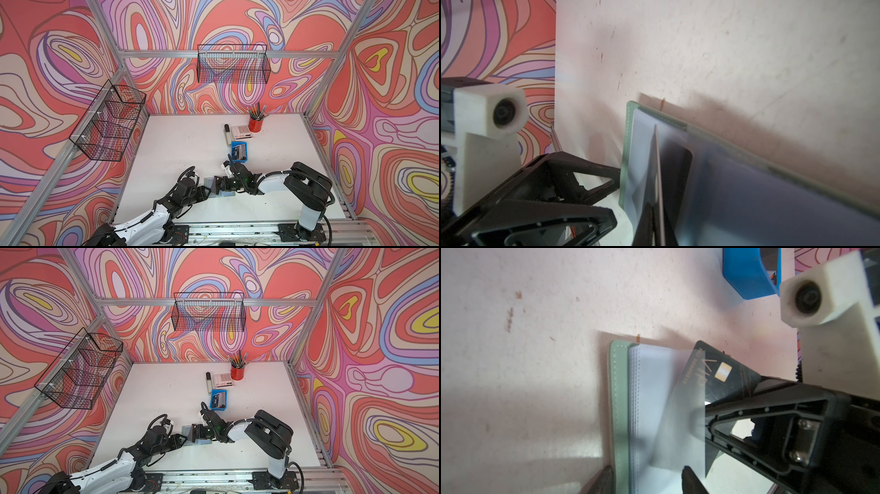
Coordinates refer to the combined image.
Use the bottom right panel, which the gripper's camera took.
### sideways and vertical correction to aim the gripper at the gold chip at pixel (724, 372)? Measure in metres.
right by 0.055 and up by 0.044

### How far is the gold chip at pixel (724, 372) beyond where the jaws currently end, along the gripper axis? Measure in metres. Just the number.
0.043

